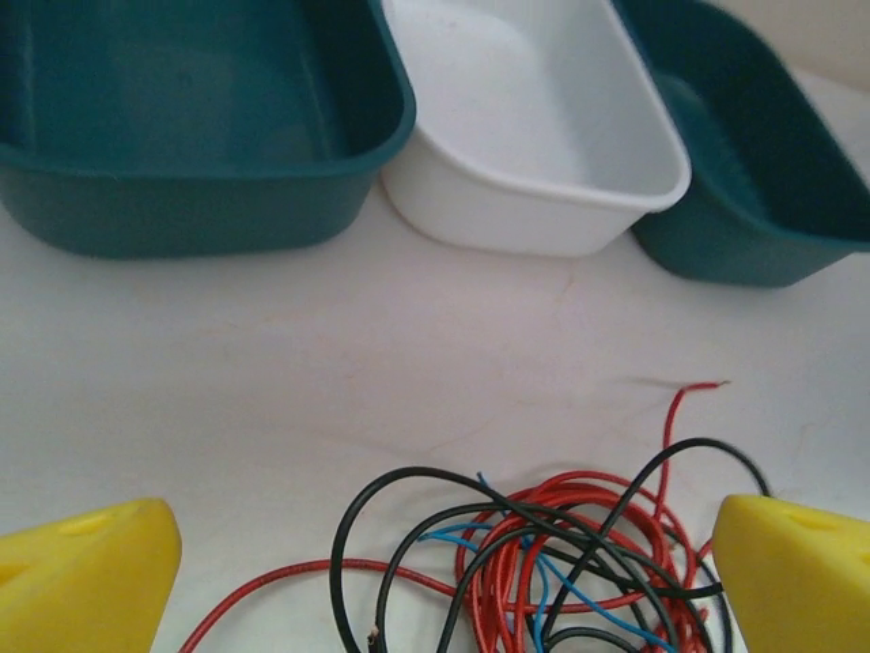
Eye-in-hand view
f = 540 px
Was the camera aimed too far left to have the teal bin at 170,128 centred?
no
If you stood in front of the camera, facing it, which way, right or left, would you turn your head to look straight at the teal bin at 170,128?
right
